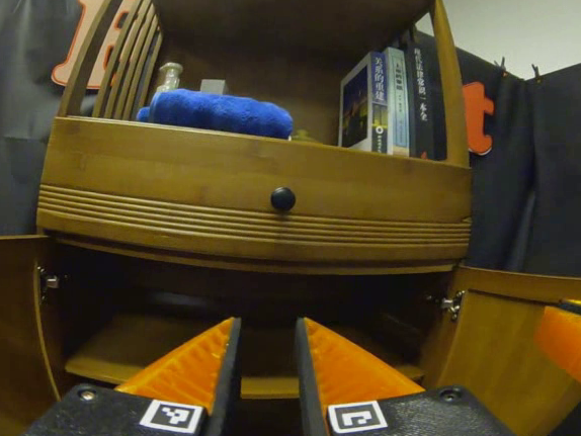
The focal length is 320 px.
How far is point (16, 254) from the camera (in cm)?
24.9
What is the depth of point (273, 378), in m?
0.375
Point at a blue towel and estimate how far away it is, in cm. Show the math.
Position in the image: (219, 111)
Edge pixels: (150, 103), (292, 120)
Span in pixels = sqrt((292 - 150)^2 + (120 - 103)^2) = 143 px
True span ≈ 17.3 cm
Distance from the camera = focal length * true span / span in pixels = 320 * 17.3 / 143 = 38.7 cm
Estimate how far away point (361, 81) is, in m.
0.577
